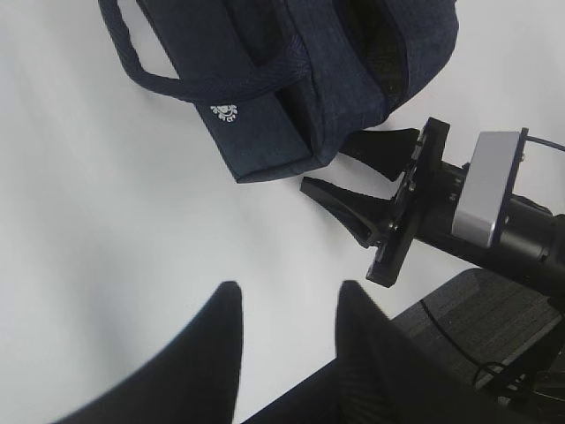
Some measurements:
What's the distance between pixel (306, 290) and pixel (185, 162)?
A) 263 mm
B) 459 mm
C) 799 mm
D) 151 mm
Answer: D
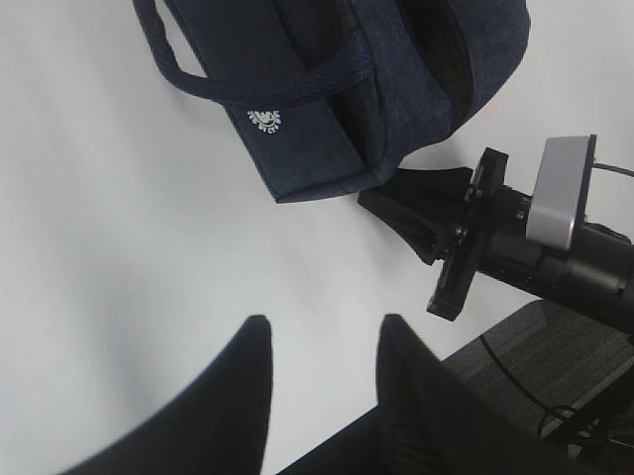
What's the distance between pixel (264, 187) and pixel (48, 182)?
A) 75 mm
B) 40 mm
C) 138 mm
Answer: C
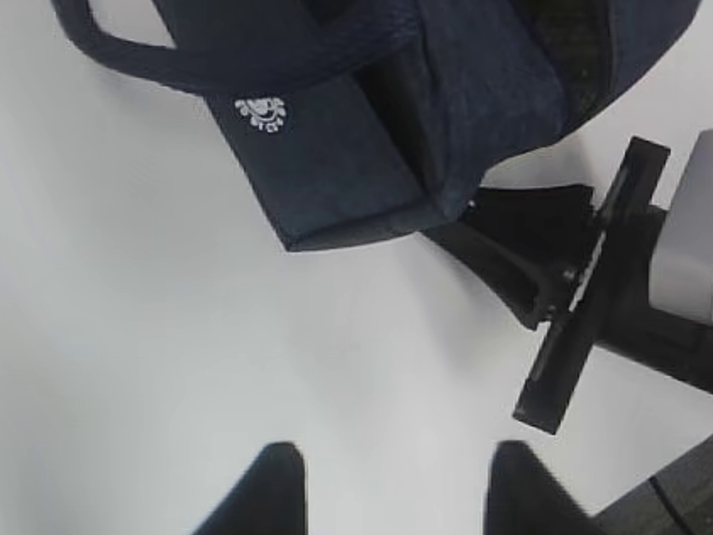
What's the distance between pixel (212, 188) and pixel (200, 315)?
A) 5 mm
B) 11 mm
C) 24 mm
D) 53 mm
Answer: D
